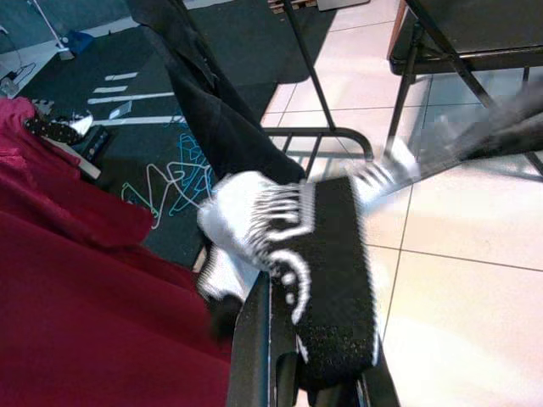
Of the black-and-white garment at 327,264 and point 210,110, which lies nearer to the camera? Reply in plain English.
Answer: For the black-and-white garment at 327,264 versus point 210,110, closer to the camera is the black-and-white garment at 327,264.
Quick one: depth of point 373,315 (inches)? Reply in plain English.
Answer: In camera coordinates, point 373,315 has a depth of 2.6in.
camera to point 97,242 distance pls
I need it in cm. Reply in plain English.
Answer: From where the picture was taken, point 97,242 is about 46.9cm away.
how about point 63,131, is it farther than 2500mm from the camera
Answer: no
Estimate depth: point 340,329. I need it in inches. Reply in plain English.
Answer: The camera sees point 340,329 at a depth of 2.6in.
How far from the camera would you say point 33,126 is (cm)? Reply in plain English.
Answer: Point 33,126 is at a depth of 123.6cm.
